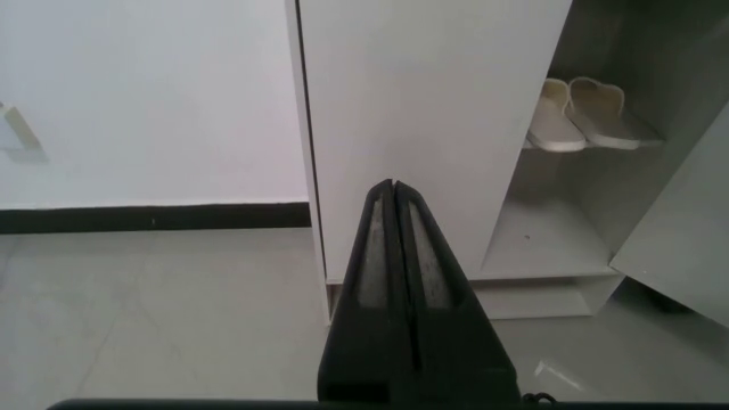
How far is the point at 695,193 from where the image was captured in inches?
20.87

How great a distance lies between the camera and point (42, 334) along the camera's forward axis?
0.75m

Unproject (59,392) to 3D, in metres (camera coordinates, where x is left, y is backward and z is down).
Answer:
(0.545, -0.670, 0.331)

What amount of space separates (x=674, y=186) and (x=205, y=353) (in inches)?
33.23

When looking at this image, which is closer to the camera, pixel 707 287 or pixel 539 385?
pixel 707 287

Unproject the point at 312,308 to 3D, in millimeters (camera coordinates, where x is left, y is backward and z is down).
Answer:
(106, -789, 209)

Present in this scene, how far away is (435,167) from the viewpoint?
0.48m

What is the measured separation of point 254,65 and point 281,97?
7.5 centimetres

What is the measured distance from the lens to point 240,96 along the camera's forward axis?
0.72m

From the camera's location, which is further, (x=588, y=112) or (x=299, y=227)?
(x=299, y=227)

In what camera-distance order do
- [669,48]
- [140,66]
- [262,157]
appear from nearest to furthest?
1. [669,48]
2. [140,66]
3. [262,157]

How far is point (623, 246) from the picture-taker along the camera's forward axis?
2.125ft

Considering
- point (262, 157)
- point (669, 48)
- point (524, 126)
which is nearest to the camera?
point (524, 126)

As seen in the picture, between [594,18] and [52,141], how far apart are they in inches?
42.77

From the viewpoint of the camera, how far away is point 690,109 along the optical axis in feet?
1.74

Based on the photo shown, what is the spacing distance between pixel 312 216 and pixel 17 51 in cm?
62.8

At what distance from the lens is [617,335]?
759 millimetres

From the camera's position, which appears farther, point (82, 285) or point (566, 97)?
point (82, 285)

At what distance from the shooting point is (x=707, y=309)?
23.49 inches

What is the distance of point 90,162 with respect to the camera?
81.0 cm

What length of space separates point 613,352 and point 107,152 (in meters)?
1.12

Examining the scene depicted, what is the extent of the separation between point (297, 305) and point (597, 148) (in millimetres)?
687

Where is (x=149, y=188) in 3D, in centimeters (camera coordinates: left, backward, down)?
(49.2, -86.1, -4.7)
